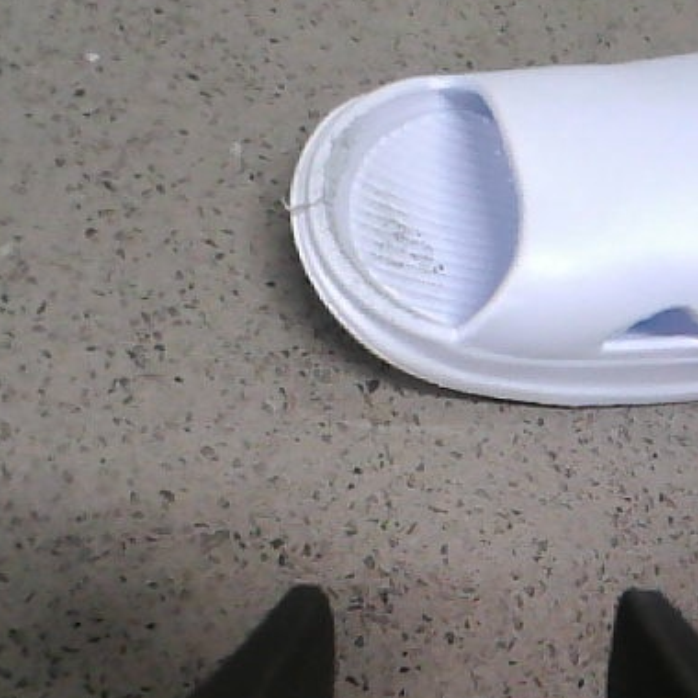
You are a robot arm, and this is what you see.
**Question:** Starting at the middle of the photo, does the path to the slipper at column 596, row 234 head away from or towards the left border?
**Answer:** Away from

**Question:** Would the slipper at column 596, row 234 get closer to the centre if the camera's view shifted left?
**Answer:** No

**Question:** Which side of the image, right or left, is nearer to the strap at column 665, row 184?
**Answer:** Right

